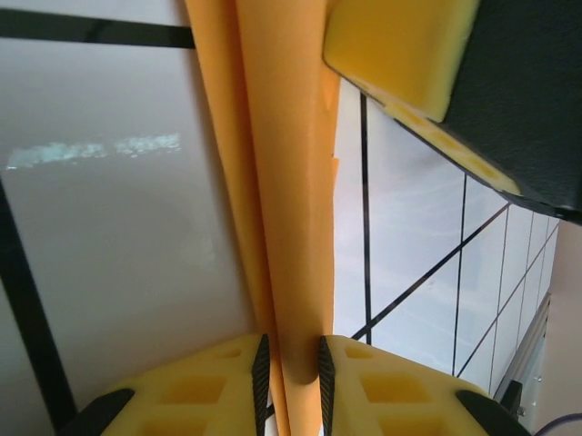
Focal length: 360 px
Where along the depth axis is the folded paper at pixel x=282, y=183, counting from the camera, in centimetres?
8.1 centimetres
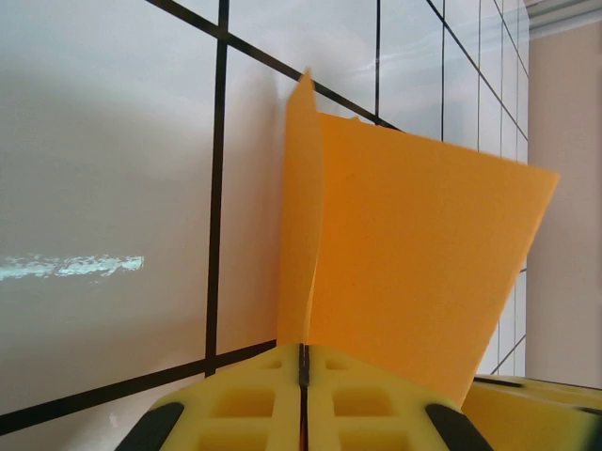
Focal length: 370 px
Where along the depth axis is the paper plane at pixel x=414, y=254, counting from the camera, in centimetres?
10.8 centimetres
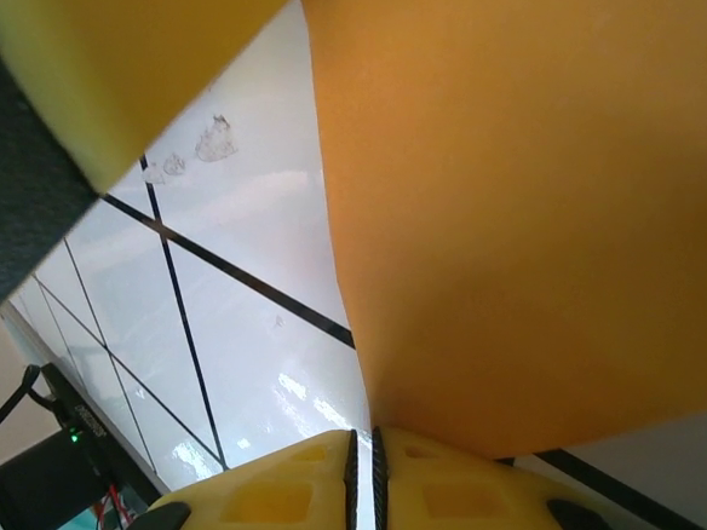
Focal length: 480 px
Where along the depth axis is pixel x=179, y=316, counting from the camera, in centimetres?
14.7 centimetres
